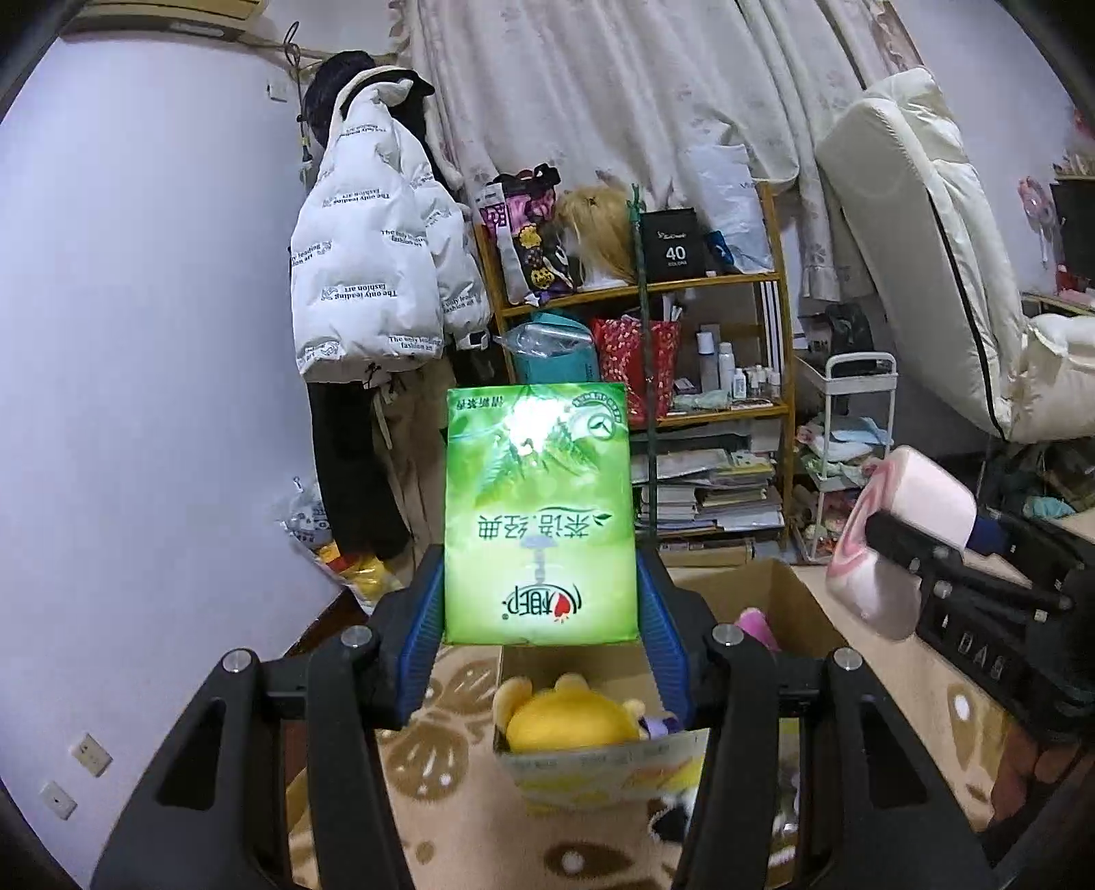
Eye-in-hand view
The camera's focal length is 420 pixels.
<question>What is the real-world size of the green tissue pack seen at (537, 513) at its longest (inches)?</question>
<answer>approximately 2.8 in</answer>
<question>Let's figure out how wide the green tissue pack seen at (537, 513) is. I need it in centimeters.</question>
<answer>approximately 5.0 cm</answer>
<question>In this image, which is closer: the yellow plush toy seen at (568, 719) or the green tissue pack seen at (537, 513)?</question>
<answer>the green tissue pack</answer>
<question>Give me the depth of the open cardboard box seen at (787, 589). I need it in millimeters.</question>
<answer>approximately 303 mm</answer>
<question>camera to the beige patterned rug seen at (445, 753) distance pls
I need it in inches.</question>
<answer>approximately 12.4 in</answer>
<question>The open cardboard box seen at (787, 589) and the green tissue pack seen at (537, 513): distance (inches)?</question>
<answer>approximately 12.1 in</answer>
